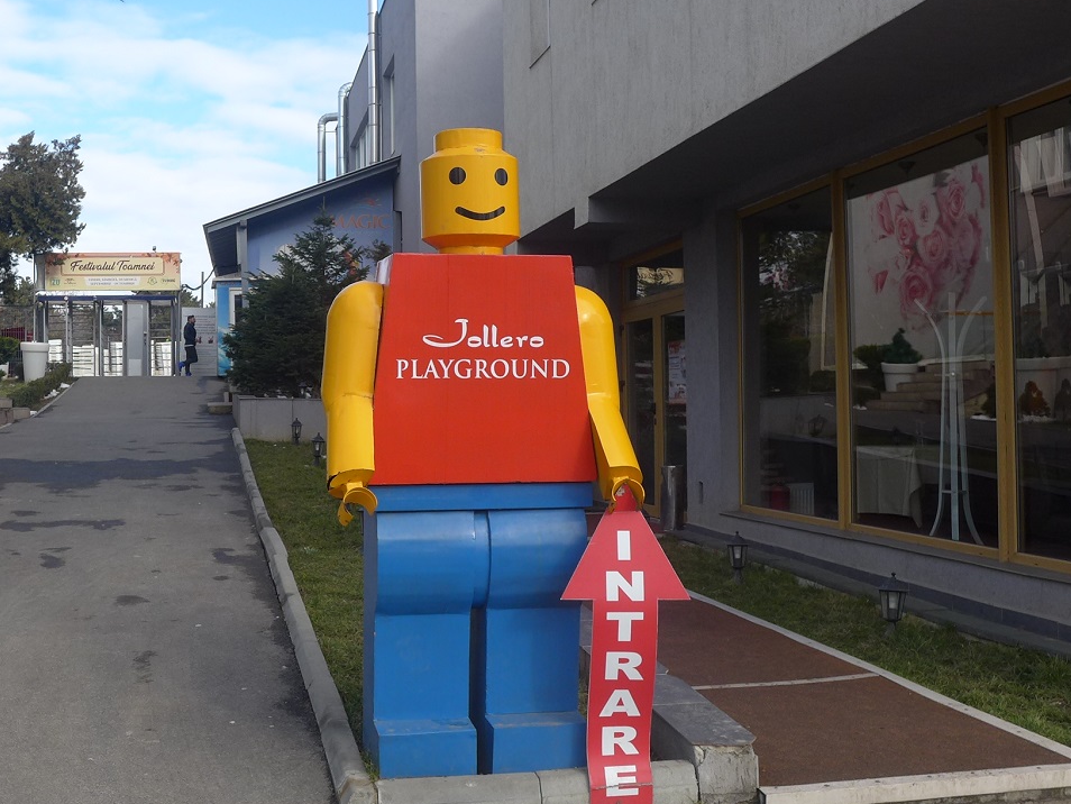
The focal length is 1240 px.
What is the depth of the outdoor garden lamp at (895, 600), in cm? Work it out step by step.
Edges: (890, 572), (890, 635)
Actual size ≈ 36.6 cm
Apparent size = 635 − 572 = 63 px
Distance from the camera = focal length × actual size ÷ apparent size = 1240 × 36.6 ÷ 63 = 720.4 cm
